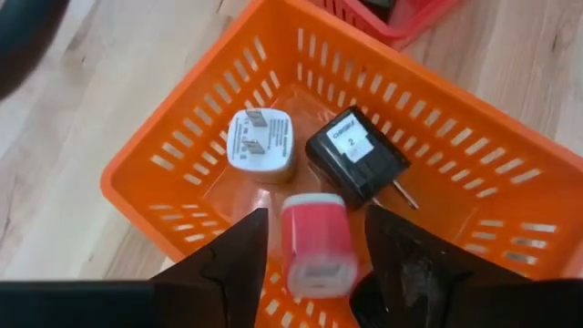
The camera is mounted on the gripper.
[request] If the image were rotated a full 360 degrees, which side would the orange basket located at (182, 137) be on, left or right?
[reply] Left.
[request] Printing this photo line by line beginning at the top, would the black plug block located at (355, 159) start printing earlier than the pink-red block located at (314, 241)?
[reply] Yes.
